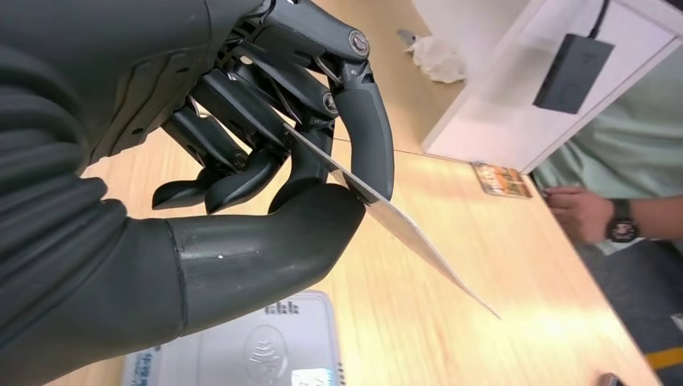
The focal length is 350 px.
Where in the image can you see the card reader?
(258, 346)

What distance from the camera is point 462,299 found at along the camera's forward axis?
14.14 inches

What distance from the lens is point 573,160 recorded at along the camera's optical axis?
25.44 inches

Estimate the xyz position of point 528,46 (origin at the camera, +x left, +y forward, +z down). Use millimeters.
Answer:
(-198, 365, -159)

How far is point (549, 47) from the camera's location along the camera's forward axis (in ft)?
1.210

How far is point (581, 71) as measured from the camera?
1.122 ft

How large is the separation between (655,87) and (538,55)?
36.6cm

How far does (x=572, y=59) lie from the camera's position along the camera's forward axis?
333 millimetres

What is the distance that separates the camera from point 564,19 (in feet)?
1.135

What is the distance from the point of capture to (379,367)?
0.912ft

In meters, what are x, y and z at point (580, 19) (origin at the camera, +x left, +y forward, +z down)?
(-0.240, 0.348, -0.179)

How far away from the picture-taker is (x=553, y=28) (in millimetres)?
352

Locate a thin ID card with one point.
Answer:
(402, 232)
